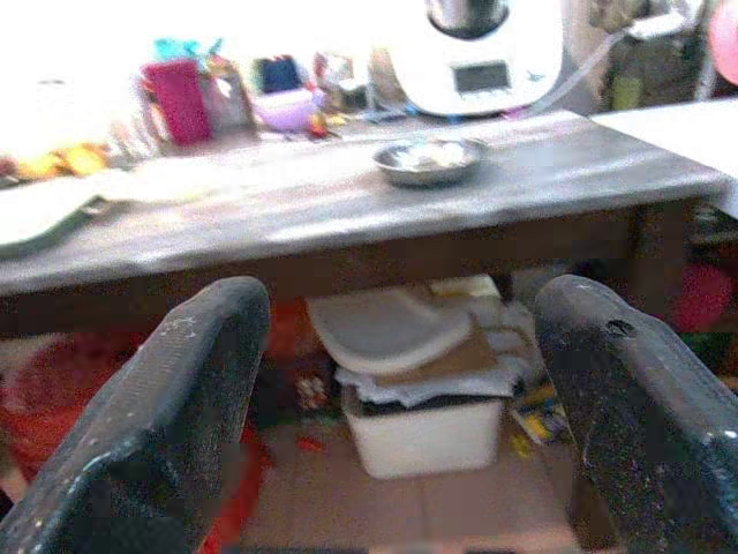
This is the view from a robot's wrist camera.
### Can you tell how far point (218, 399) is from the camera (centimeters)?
Approximately 7.2 centimeters

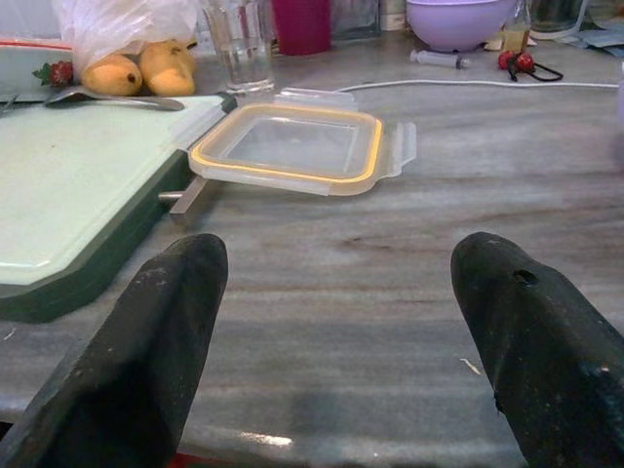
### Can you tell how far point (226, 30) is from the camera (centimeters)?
Approximately 41.9 centimeters

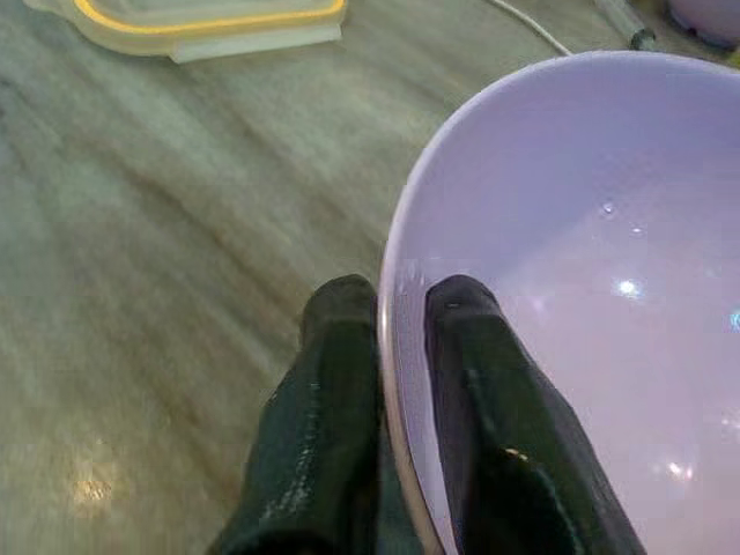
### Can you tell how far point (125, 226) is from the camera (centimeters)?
Approximately 14.5 centimeters

